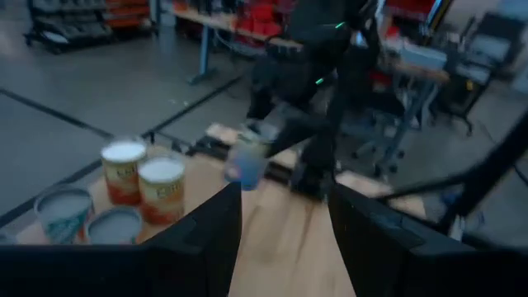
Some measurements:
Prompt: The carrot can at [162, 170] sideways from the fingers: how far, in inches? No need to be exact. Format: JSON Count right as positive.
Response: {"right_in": -6}

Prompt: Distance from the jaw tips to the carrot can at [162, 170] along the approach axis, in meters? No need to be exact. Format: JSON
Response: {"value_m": 0.26}

